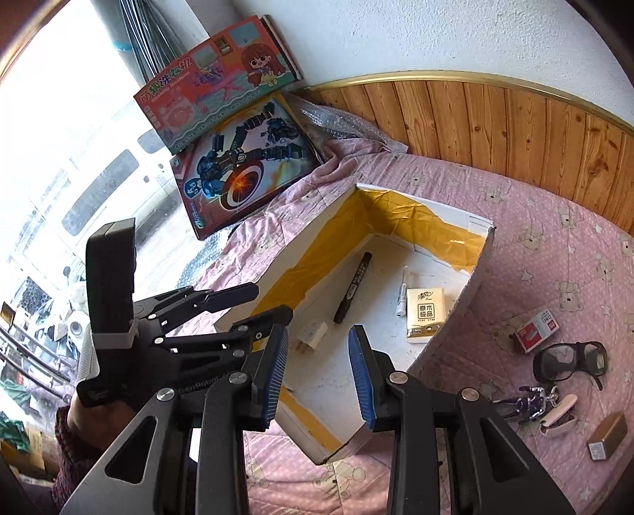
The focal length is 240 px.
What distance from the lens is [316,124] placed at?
629mm

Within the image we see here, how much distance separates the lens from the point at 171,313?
0.576 feet

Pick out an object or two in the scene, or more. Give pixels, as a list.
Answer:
- glasses (569,361)
- box (478,277)
- pink quilt (555,254)

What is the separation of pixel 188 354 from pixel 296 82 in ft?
2.775

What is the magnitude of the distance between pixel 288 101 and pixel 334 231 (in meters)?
0.539

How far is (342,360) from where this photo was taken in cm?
32.5

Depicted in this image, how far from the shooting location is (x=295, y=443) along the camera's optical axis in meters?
0.167

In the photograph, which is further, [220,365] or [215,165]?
[215,165]

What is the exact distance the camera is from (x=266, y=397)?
2.87 inches

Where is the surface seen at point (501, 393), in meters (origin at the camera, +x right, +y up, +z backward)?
(0.227, -0.153, -0.204)

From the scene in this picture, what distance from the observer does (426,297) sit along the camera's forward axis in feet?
0.997

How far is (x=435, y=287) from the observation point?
30.8 centimetres

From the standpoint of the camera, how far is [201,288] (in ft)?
1.863

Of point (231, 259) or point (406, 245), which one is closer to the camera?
point (406, 245)

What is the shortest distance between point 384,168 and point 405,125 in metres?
0.136

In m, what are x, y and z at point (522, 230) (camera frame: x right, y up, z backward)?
(0.365, 0.067, -0.316)

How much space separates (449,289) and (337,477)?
30.3cm

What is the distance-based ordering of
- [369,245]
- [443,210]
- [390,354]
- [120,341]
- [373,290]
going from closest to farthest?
[120,341] < [443,210] < [390,354] < [373,290] < [369,245]
